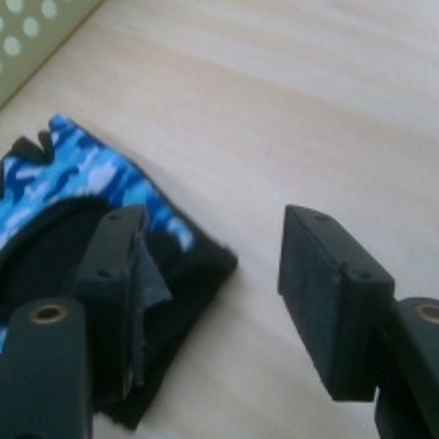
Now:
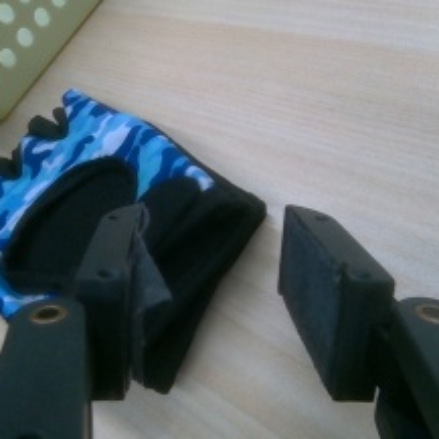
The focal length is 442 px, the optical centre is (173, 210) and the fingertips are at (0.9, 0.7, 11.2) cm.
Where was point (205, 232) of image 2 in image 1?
[182, 285]
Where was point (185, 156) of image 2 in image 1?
[167, 206]
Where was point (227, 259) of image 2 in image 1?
[198, 310]
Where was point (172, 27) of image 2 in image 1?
[160, 55]
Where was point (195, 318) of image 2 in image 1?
[164, 366]
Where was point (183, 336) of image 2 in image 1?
[152, 380]
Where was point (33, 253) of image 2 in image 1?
[14, 287]
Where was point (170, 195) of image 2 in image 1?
[152, 243]
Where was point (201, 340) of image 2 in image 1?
[168, 386]
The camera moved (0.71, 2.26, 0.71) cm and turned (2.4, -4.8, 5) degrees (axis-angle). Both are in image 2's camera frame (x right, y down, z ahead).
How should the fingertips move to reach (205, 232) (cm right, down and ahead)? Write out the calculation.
Same point in image 1: (182, 285)
Lens distortion: small
Without the rotation = (182, 285) rotated by (-2.4, 4.8, -5) degrees = (227, 302)
Disparity in y = 302 - 232 = 70 px
Pixels from centre = 302 - 210 = 92 px
Depth = (focal length * move down - pixels from centre * move ahead) / disparity = (442 * 2.26 - 92 * 0.71) / 70 = (998.92 - 65.32) / 70 = 933.6 / 70 = 13.3 cm
Right of the camera = (x - centre x) * depth / focal length = (205 - 173) * 13.3 / 442 = 1.0 cm
Down from the camera = (y - centre y) * depth / focal length = (232 - 210) * 13.3 / 442 = 0.7 cm
Offset = (right, down, depth) - fingertips = (1.0, 0.7, 13.3) - (0.9, 0.7, 11.2) = (0.1, 0.0, 2.1) cm
Would closing now pinch that exact spot? no
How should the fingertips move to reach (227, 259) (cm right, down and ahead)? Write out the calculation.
Same point in image 1: (198, 310)
Lens distortion: small
Without the rotation = (198, 310) rotated by (-2.4, 4.8, -5) degrees = (245, 326)
Disparity in y = 326 - 259 = 67 px
Pixels from centre = 326 - 210 = 116 px
Depth = (focal length * move down - pixels from centre * move ahead) / disparity = (442 * 2.26 - 116 * 0.71) / 67 = (998.92 - 82.36) / 67 = 916.56 / 67 = 13.7 cm
Right of the camera = (x - centre x) * depth / focal length = (227 - 173) * 13.7 / 442 = 1.7 cm
Down from the camera = (y - centre y) * depth / focal length = (259 - 210) * 13.7 / 442 = 1.5 cm
Offset = (right, down, depth) - fingertips = (1.7, 1.5, 13.7) - (0.9, 0.7, 11.2) = (0.8, 0.8, 2.5) cm
Would closing now pinch that exact spot? no
